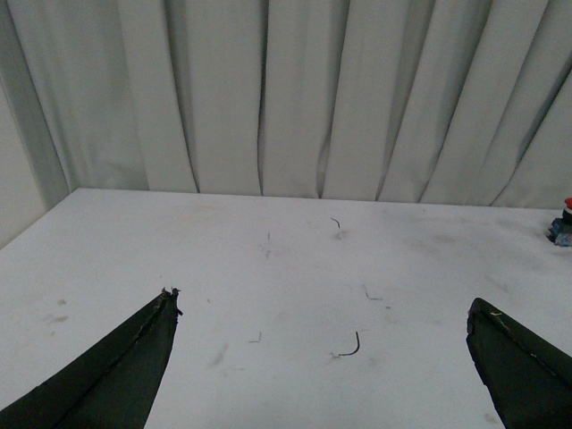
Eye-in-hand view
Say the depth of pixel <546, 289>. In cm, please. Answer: 50.8 cm
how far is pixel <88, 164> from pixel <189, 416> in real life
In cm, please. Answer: 53.4 cm
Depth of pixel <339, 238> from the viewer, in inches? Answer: 23.4 in
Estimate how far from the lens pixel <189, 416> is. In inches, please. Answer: 13.0 in
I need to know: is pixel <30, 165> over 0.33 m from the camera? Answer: yes
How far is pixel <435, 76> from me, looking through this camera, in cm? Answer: 55.6 cm
